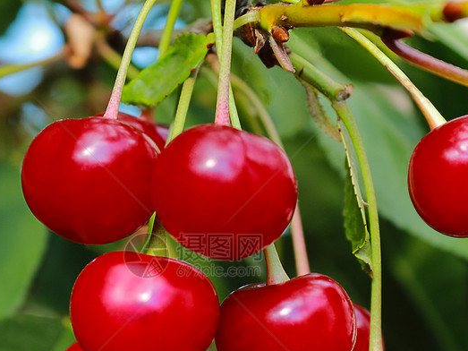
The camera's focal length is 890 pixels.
**The pair of cherries located at [165, 182]: how long? Report lengths in metres. A rough figure will do.**
Approximately 0.04 m

**Depth estimate for the red cherry located at [144, 312], please. Report lengths in metres. A rough figure will do.**
Approximately 0.12 m

